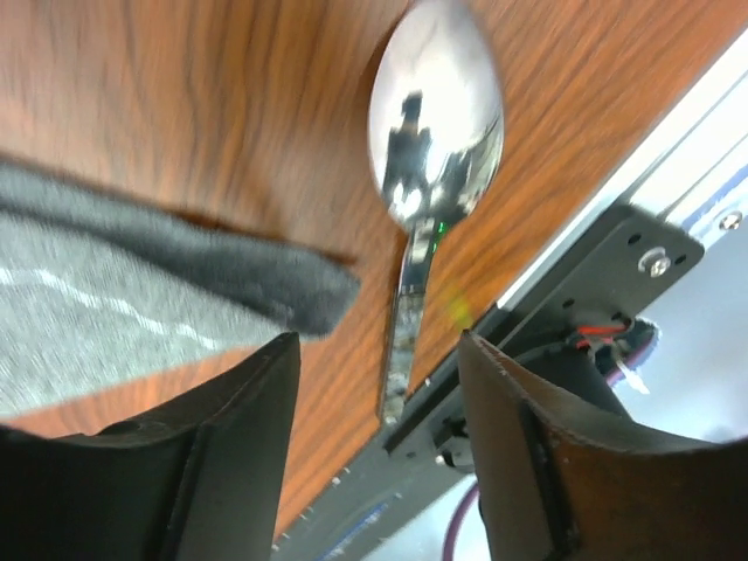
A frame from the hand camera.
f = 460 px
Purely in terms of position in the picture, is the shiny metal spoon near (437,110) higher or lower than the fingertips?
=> higher
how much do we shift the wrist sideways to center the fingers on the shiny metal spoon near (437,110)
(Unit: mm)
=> 16 to the right
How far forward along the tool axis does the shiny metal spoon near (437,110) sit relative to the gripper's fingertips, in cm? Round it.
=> 4
